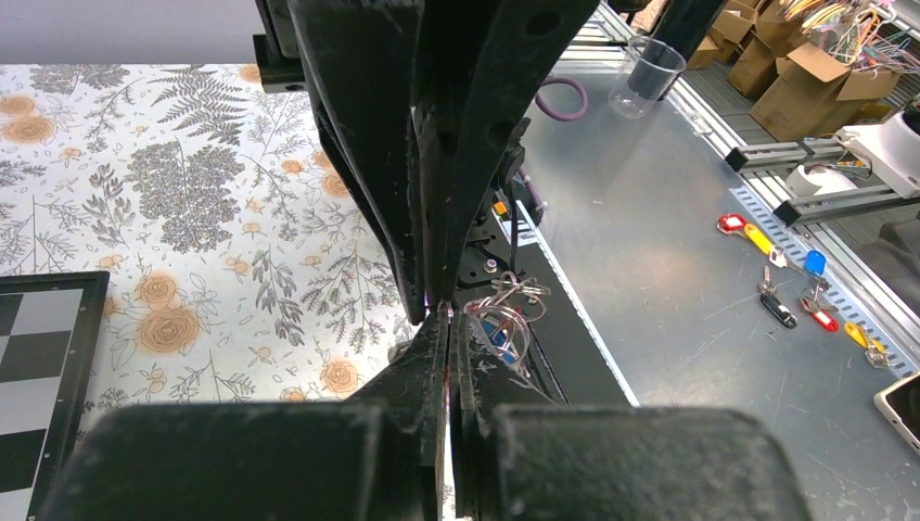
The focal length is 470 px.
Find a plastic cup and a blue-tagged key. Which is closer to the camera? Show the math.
Plastic cup: at (653, 64), depth ≈ 69.1 cm
Blue-tagged key: at (816, 261), depth ≈ 60.0 cm
Compare the depths: 60.0 < 69.1
Answer: blue-tagged key
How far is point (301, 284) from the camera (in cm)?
42.3
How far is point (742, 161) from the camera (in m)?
0.690
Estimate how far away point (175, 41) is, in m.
0.571
